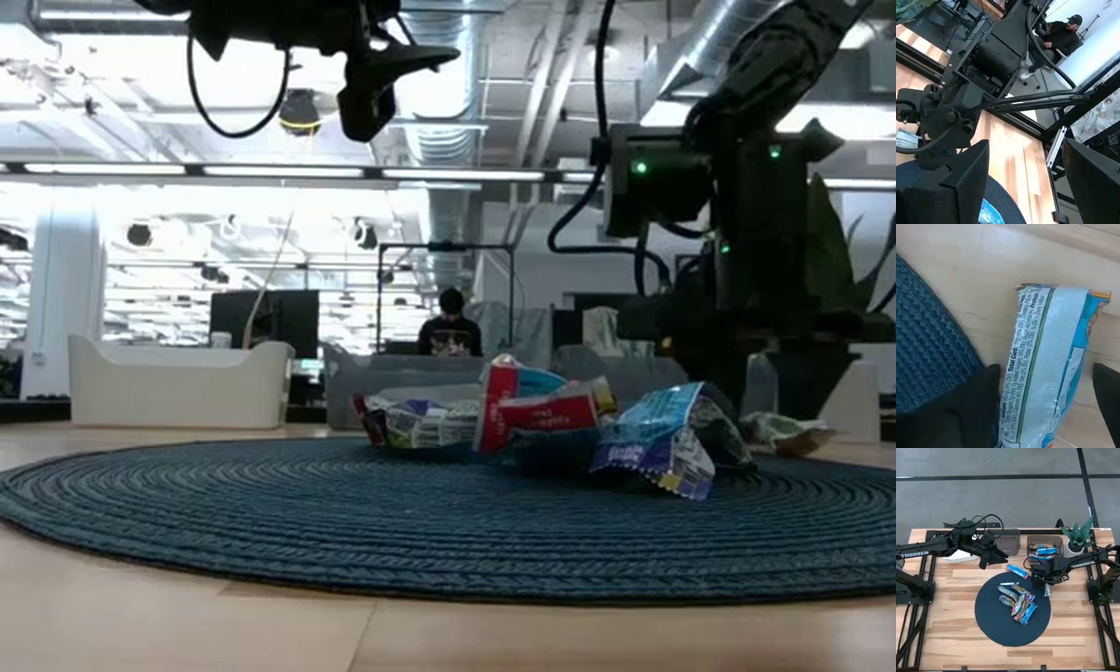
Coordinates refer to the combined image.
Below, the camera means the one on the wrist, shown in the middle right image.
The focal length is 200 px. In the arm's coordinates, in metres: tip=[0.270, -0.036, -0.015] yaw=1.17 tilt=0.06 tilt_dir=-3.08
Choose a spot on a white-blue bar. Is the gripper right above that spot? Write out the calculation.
White-blue bar: at (1048, 361)
Going straight down, the gripper lands at: (1046, 371)
Offset right in the image ~ 0.000 m
Offset up in the image ~ 0.015 m
Image right, in the arm's axes = (cos(yaw), sin(yaw)) = (cos(1.17), sin(1.17)) = (0.390, 0.921)
Image up, in the arm's axes = (-sin(yaw), cos(yaw)) = (-0.921, 0.390)
Move = offset right * image right + offset up * image up = 0.000 * (0.390, 0.921) + 0.015 * (-0.921, 0.390) = (-0.014, 0.006) m
Goal = tip + move = (0.270, -0.036) + (-0.014, 0.006) = (0.256, -0.030) m
Length of the move = sqrt((-0.014)**2 + 0.006**2) = 0.015 m
Lined up (within 0.02 m)? 0.015 < 0.02, so yes
